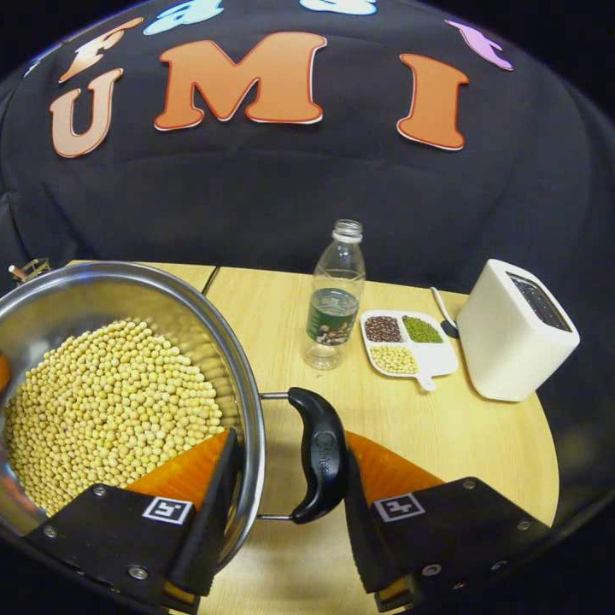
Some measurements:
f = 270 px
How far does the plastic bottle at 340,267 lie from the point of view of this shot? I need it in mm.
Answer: 225 mm
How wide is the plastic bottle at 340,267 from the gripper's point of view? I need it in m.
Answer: 0.045 m
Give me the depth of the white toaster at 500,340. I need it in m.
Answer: 0.255 m
